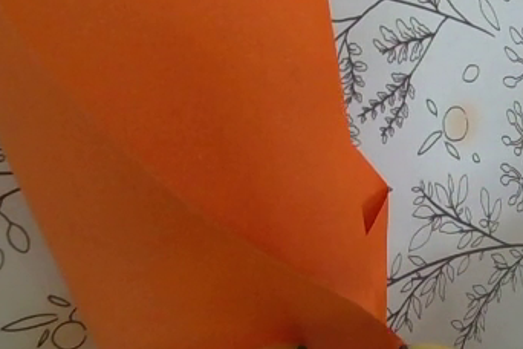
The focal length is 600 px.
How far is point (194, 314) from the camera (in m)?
0.096
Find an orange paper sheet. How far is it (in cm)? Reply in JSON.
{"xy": [142, 35], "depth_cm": 9.6}
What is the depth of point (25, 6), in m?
0.087
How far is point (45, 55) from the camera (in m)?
0.089
